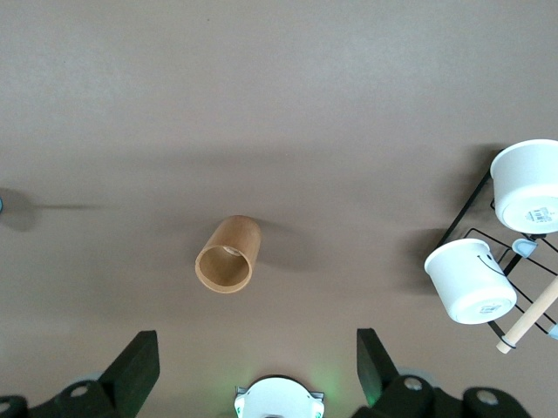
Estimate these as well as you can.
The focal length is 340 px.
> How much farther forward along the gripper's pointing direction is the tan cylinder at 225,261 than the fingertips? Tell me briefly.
Around 15.4 inches forward.
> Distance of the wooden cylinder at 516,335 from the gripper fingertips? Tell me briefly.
Around 16.8 inches to the wooden cylinder at 516,335.
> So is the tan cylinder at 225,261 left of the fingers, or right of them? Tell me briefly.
Left!
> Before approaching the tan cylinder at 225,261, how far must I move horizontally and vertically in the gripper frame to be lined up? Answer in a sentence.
You'd move 3.1 inches left and 2.8 inches down.
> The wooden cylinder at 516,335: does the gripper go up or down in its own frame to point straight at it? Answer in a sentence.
Go down.
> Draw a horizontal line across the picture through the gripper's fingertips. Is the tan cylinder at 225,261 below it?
No.
